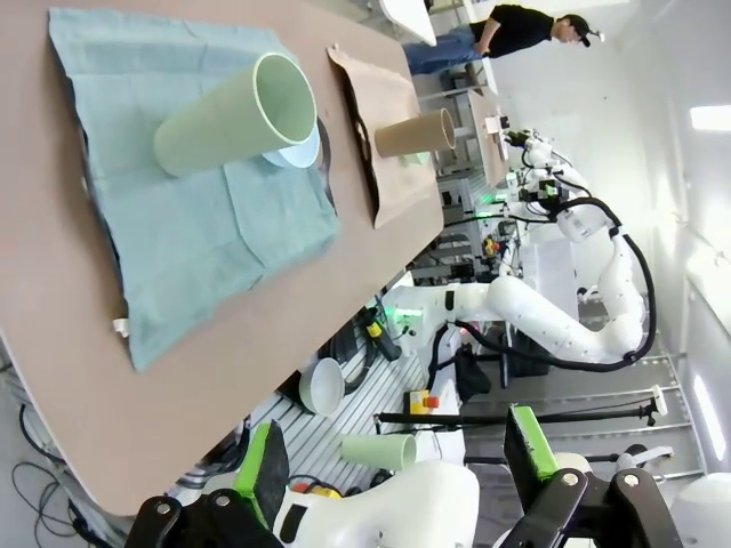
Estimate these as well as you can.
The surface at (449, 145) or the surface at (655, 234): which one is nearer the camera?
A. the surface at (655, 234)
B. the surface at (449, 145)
B
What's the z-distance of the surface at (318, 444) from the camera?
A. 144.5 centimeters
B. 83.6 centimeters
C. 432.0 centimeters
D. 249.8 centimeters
B
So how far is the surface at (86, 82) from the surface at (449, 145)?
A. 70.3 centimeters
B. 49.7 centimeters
A
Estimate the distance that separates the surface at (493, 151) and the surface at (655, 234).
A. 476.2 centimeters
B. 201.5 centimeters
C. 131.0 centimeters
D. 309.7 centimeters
D
